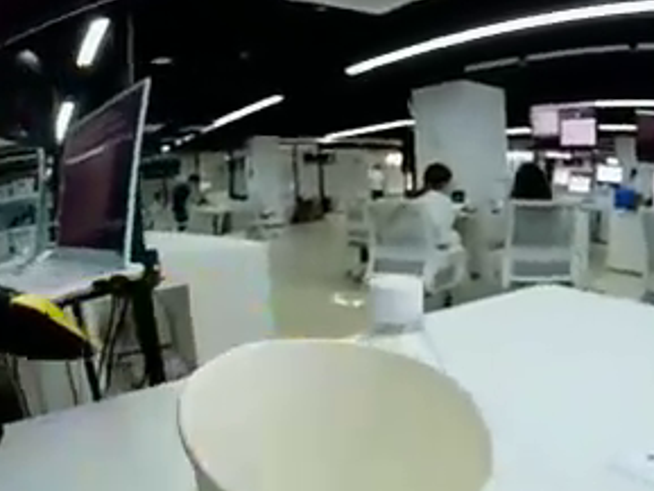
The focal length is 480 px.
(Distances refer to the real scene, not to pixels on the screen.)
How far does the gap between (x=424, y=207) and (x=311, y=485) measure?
9.162 ft

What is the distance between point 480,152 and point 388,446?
5640 millimetres

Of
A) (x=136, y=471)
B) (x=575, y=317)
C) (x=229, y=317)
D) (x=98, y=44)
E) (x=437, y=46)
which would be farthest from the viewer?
(x=437, y=46)

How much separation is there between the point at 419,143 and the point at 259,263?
12.523 feet

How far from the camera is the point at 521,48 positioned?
5067 millimetres

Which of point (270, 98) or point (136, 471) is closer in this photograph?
point (136, 471)

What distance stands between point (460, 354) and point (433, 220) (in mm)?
2311

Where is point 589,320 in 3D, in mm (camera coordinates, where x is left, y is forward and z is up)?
(-455, 730, -113)

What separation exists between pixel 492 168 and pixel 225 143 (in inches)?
122.38

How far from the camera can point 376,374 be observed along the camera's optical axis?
0.369 ft

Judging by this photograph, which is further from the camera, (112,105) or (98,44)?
(98,44)

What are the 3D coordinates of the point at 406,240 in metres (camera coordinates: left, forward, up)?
(-0.488, 2.929, 0.034)

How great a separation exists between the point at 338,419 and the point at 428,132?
5.595 meters

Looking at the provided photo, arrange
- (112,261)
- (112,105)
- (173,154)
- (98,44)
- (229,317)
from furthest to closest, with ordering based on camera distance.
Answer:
1. (173,154)
2. (98,44)
3. (229,317)
4. (112,105)
5. (112,261)

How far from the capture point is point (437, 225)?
2888 mm

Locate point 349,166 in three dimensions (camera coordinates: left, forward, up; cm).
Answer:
(-26.3, 552.6, 93.1)

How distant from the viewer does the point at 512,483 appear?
0.322 metres

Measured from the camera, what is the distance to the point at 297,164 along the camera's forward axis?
18.013 feet

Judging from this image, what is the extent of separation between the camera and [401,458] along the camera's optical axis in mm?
102

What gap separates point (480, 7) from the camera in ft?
13.334

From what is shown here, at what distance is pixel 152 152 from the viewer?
5257 mm

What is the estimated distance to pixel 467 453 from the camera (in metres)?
0.088
